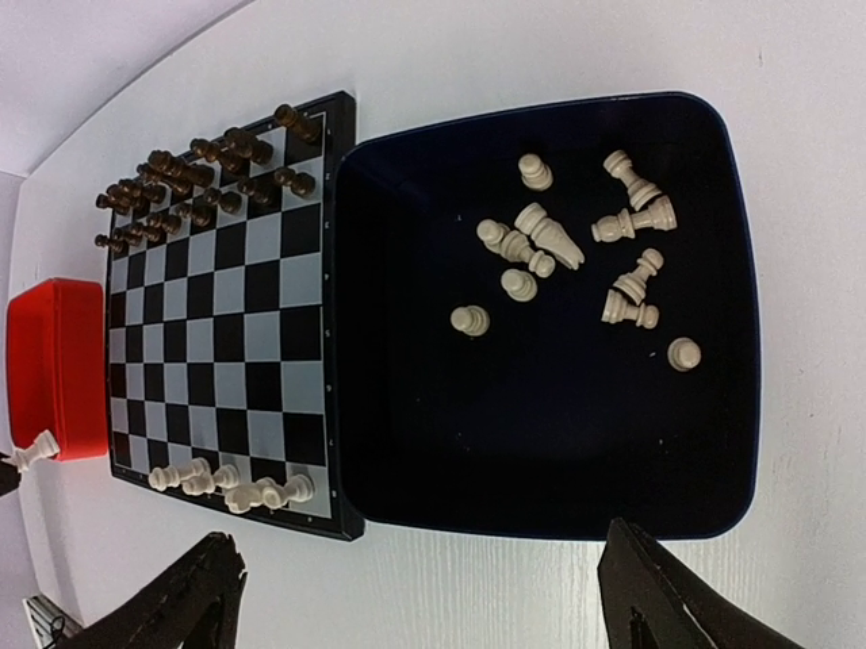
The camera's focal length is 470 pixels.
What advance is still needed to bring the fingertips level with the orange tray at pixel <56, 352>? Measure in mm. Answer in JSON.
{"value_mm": 244}
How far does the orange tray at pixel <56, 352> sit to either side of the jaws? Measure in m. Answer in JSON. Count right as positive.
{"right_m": -0.346}
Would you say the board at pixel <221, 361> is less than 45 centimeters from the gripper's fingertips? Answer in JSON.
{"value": true}
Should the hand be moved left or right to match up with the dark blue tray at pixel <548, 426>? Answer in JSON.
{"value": "right"}
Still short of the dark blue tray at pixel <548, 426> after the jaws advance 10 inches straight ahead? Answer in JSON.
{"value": false}
